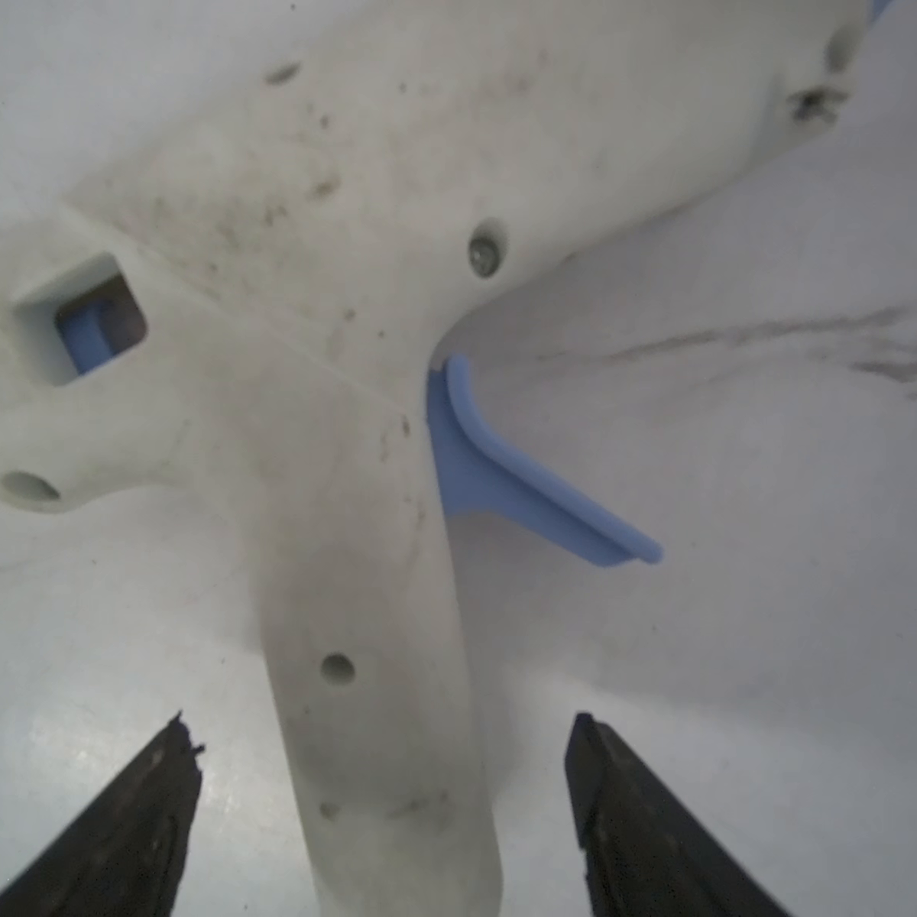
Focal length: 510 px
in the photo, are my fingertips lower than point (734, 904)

no

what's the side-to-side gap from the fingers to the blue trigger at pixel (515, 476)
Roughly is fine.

2 centimeters right

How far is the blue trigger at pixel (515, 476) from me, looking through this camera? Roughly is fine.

9 centimeters

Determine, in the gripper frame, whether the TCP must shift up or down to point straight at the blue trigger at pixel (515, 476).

up

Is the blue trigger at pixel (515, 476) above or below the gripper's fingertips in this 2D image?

above

